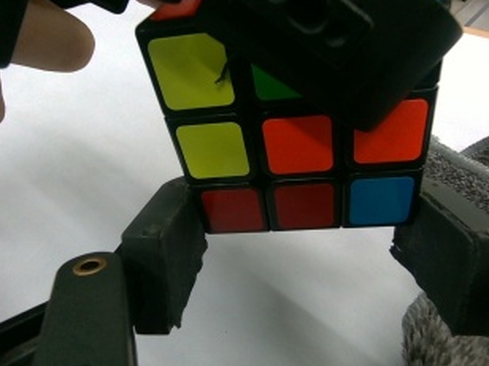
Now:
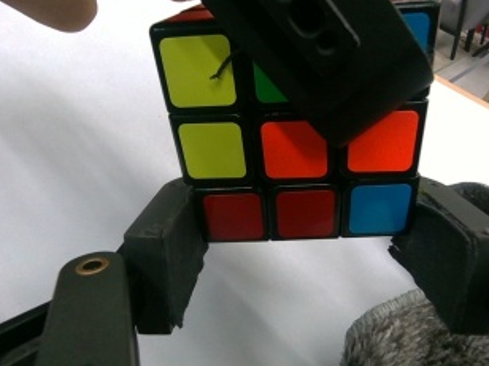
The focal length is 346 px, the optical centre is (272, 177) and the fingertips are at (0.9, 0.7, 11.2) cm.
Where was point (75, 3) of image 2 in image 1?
[72, 42]
